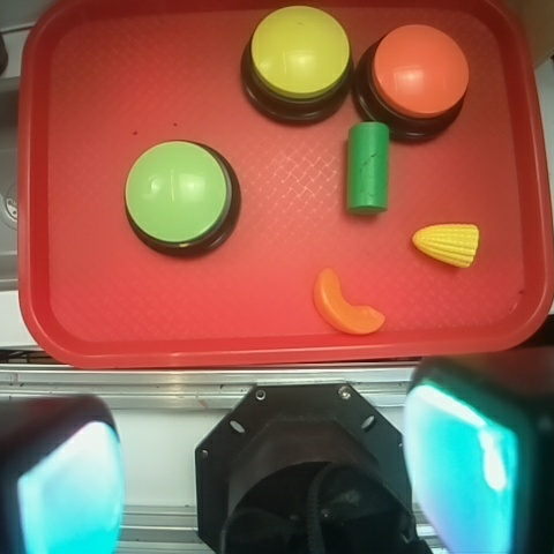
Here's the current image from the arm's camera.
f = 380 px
In reality, the yellow toy is 2.9 cm wide.
The camera is separated from the yellow toy by 27.2 cm.
The length of the yellow toy is about 4.4 cm.
